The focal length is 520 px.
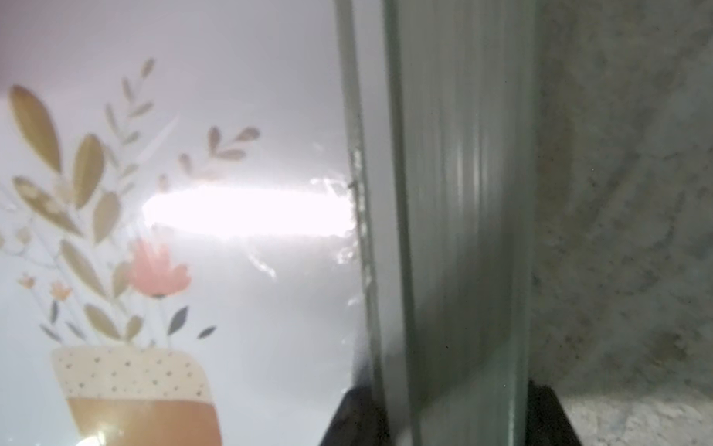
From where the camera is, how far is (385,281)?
8.6cm

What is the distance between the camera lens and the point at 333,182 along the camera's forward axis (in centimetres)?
8.1

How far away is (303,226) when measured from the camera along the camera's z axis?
8.7 cm

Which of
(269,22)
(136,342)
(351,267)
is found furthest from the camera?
(136,342)

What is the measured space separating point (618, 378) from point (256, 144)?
0.076 meters

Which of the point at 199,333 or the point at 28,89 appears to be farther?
the point at 199,333

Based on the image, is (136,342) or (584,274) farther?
(136,342)

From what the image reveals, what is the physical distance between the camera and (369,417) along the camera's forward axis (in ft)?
0.303

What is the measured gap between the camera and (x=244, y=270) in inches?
3.73

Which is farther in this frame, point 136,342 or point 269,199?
point 136,342

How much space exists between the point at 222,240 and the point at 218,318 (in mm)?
17

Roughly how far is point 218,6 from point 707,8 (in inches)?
2.66

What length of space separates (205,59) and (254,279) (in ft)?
0.123

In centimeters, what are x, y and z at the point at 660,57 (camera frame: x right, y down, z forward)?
(4.4, -2.2, 6.8)

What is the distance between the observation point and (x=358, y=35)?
0.214 ft

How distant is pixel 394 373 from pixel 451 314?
0.052ft

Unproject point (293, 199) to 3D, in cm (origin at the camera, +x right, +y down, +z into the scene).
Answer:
(-0.9, -0.4, 8.4)

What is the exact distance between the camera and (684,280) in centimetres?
8.4

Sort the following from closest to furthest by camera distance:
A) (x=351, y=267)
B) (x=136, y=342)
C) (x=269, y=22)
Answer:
1. (x=269, y=22)
2. (x=351, y=267)
3. (x=136, y=342)

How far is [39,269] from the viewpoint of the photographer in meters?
0.103

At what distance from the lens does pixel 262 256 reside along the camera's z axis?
0.092m

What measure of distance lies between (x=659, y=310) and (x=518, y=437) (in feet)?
0.106

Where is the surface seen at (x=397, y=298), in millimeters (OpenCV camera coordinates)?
(7, 11, 87)
